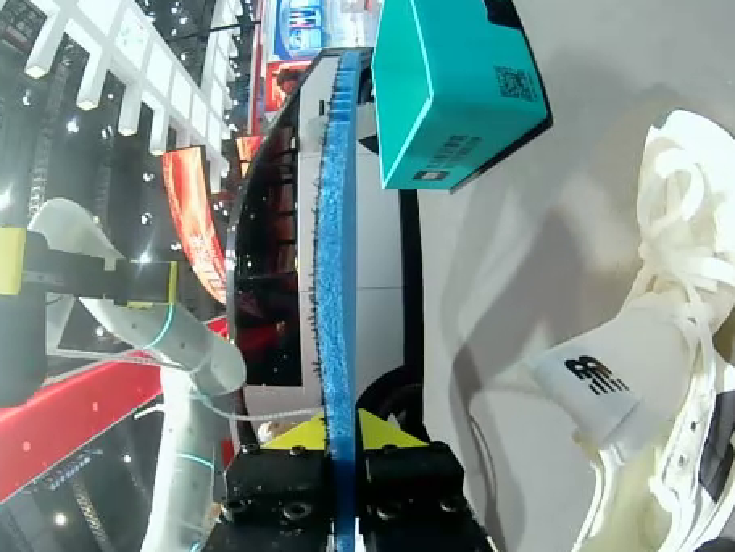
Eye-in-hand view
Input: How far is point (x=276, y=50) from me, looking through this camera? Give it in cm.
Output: 600 centimetres
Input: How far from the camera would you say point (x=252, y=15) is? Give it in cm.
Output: 630 centimetres
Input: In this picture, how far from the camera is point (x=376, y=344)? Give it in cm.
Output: 258 centimetres
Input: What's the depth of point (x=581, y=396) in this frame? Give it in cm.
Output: 9 centimetres
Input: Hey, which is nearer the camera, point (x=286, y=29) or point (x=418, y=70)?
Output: point (x=418, y=70)
